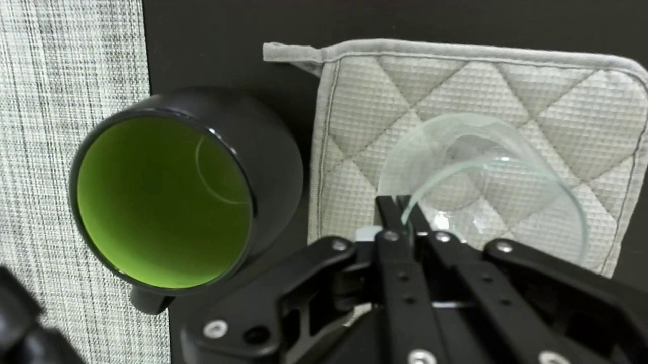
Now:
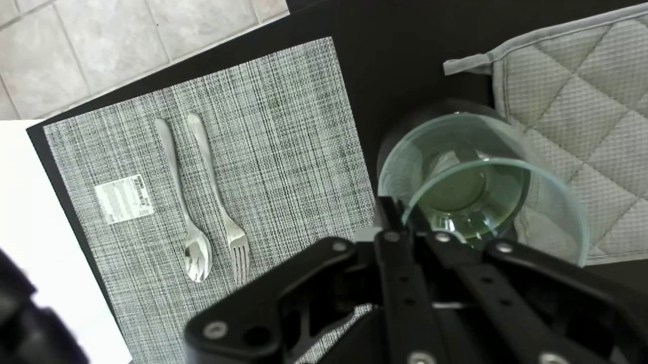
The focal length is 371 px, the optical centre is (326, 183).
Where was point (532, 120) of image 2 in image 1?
[353, 150]
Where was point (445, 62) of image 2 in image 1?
[267, 44]
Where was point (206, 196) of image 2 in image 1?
out of view
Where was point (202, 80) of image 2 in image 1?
out of view
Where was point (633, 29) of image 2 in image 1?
[486, 75]
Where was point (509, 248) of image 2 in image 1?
on the gripper
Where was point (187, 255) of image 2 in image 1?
out of view
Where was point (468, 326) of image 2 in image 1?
on the gripper
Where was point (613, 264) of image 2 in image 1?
hidden
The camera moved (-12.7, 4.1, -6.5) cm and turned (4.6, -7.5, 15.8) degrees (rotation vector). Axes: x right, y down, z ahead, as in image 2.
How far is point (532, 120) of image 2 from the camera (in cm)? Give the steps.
Same point in image 1: (353, 150)
Lens distortion: small
Corrected for the turn = (353, 150) rotated by (-4.6, 7.5, -15.8) degrees = (396, 166)
Shift in x = 396 − 532 = -136 px
Pixels from centre = 396 − 326 = 70 px
Depth = (focal length × move right − pixels from centre × move ahead) / shift = (371 × (-12.7) − 70 × (-6.5)) / (-136) = (-4711.7 − (-455)) / (-136) = -4256.7 / (-136) = 31.3 cm
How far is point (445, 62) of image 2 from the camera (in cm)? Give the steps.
Same point in image 1: (267, 44)
Lens distortion: small
Corrected for the turn = (267, 44) rotated by (-4.6, 7.5, -15.8) degrees = (286, 93)
Shift in x = 286 − 445 = -159 px
Pixels from centre = 286 − 326 = -40 px
Depth = (focal length × move right − pixels from centre × move ahead) / shift = (371 × (-12.7) − (-40) × (-6.5)) / (-159) = (-4711.7 − 260) / (-159) = -4971.7 / (-159) = 31.3 cm
